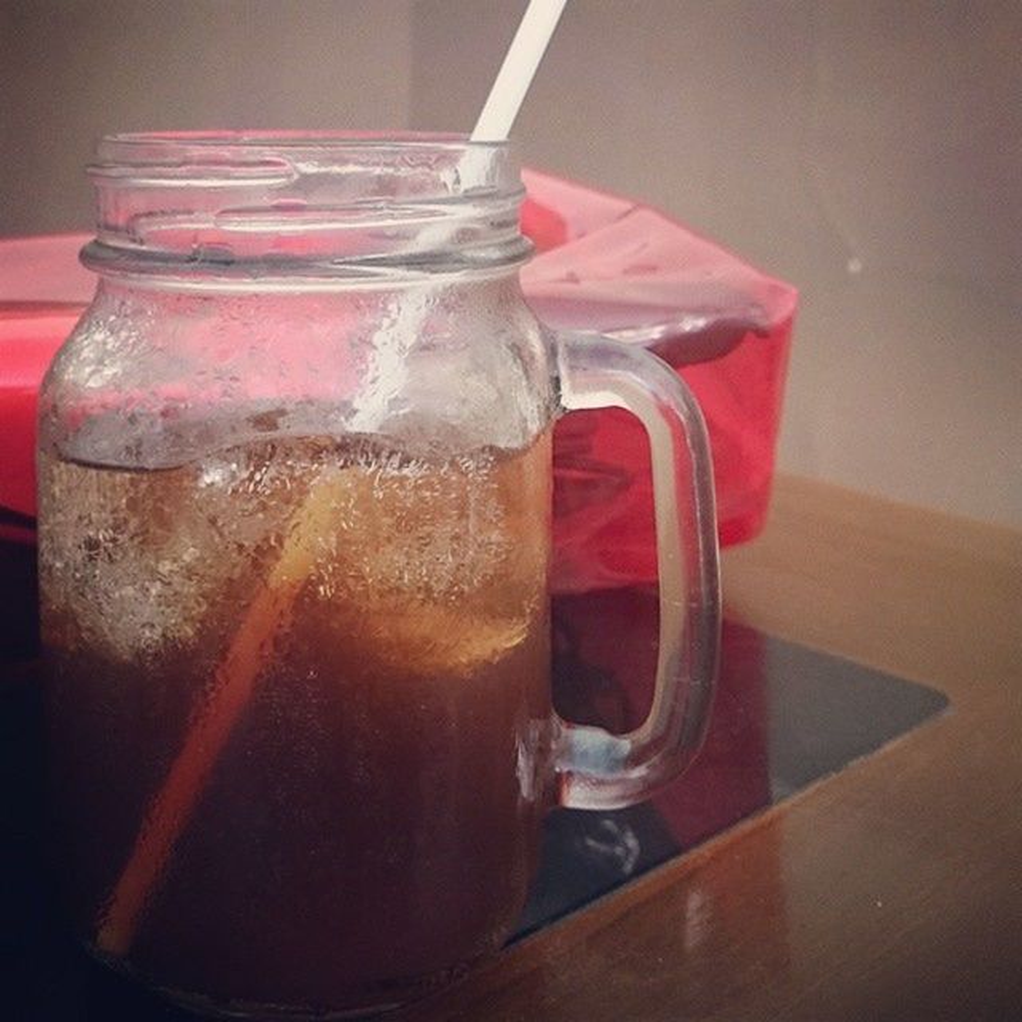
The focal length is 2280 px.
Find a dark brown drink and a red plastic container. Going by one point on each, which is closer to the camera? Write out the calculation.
Dark brown drink: at (299, 713), depth ≈ 32.7 cm
Red plastic container: at (685, 332), depth ≈ 48.5 cm
Depths: 32.7 < 48.5
Answer: dark brown drink
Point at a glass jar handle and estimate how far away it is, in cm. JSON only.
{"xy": [681, 577], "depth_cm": 36.8}
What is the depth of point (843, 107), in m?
0.667
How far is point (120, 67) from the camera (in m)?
0.642
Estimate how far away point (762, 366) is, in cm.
50.7
